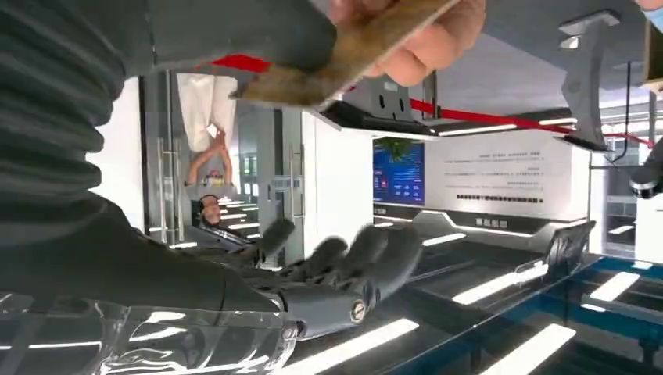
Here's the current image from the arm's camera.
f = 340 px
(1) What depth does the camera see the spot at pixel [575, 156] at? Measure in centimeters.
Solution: About 640.3 cm.
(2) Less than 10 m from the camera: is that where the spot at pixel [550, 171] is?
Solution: yes
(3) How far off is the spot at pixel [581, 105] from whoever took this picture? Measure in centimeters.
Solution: Estimated at 270.8 cm.
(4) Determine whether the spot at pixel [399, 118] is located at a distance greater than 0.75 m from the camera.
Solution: yes
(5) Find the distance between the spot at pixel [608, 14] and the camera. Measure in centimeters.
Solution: Somewhere near 249.7 cm.
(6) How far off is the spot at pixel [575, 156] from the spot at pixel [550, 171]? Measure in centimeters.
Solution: About 49.1 cm, straight-line.
